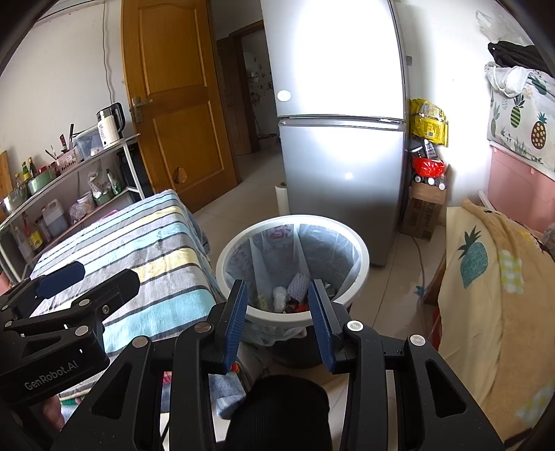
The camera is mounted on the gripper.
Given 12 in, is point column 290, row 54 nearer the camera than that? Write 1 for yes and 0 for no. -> 0
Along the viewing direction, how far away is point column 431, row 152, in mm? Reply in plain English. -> In this image, the depth of point column 431, row 152 is roughly 743 mm.
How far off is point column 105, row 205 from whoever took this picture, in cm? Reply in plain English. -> The z-distance from the camera to point column 105, row 205 is 111.2 cm.
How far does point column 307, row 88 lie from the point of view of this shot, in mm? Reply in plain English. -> Seen from the camera, point column 307, row 88 lies at a depth of 609 mm.
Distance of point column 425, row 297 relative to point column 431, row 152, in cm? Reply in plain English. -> Measured point to point, point column 431, row 152 and point column 425, row 297 are 64.7 cm apart.
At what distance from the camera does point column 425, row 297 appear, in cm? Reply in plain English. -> Point column 425, row 297 lies at roughly 66.3 cm from the camera.
